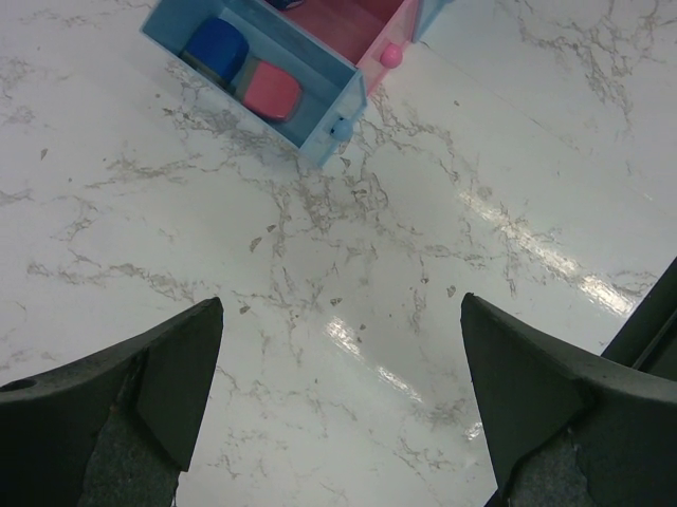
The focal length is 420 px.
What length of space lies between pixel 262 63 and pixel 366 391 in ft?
0.999

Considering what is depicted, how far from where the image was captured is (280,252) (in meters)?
0.383

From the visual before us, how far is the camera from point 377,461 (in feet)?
1.228

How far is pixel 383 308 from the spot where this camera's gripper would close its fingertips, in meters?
0.232

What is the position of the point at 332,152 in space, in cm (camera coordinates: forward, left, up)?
(37.9, 1.1, 9.4)

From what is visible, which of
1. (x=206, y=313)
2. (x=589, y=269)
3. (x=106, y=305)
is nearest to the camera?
(x=206, y=313)

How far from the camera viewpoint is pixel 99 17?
0.398m

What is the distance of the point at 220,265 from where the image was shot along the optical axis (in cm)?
38.6

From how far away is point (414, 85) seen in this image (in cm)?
37.8

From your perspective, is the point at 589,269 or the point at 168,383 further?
the point at 589,269

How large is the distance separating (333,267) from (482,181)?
156 mm

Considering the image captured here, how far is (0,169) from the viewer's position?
1.318 ft

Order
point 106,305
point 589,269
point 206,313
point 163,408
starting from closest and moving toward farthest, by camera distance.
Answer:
point 163,408 < point 206,313 < point 589,269 < point 106,305

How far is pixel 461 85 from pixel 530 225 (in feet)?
0.465

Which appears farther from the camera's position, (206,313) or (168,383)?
(206,313)

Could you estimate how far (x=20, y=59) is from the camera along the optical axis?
403mm

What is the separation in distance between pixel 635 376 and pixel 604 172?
349mm

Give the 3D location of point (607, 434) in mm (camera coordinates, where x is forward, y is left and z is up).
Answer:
(66, -42, -29)

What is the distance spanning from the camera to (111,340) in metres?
0.392

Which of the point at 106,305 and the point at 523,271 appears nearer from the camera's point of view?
the point at 523,271

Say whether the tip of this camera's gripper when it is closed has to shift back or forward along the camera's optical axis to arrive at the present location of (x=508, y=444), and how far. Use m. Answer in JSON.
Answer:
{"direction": "back", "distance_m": 0.042}

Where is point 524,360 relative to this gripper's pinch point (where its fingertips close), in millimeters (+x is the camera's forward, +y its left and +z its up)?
(-53, -44, -6)

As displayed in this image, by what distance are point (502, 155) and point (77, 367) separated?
36.6 centimetres

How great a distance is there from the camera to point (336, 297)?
0.379 meters

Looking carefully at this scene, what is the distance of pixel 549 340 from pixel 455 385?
291mm

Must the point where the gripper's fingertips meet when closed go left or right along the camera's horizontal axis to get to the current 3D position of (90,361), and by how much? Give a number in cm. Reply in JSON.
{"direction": "left", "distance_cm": 5.4}

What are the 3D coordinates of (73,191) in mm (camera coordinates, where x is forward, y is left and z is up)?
(397, 262, 61)
